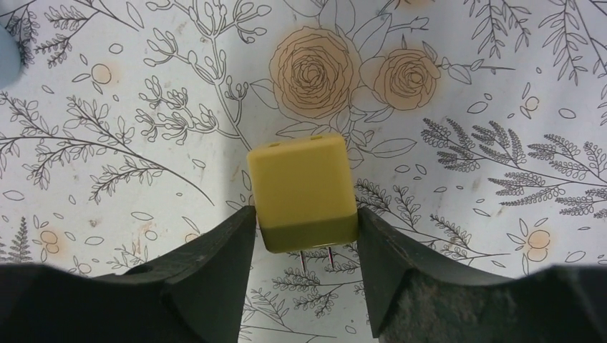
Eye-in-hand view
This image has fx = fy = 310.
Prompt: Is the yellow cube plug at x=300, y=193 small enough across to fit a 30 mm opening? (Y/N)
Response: N.

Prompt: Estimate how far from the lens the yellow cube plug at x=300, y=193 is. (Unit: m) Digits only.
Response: 0.130

